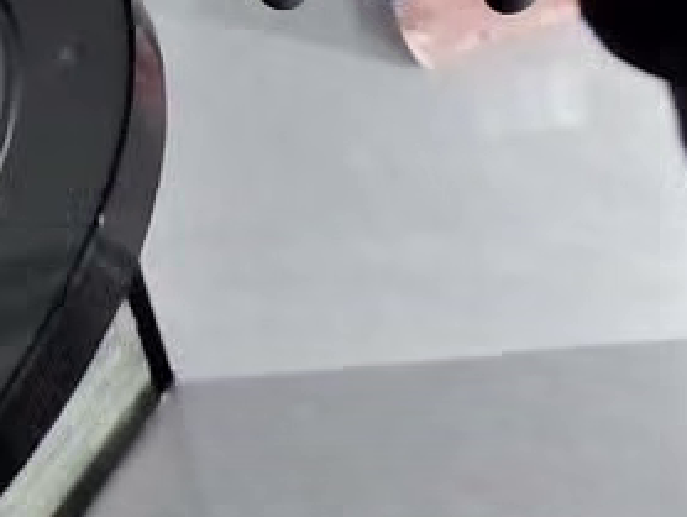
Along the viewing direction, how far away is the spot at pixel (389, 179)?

~142.0 centimetres.

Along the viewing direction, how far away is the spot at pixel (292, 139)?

~141.0 centimetres.

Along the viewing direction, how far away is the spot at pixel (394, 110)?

~136.1 centimetres.

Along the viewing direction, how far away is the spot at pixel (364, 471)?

~127.5 centimetres.

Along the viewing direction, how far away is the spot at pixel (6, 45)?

~29.0 centimetres.

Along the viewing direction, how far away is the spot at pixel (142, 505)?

~127.8 centimetres.

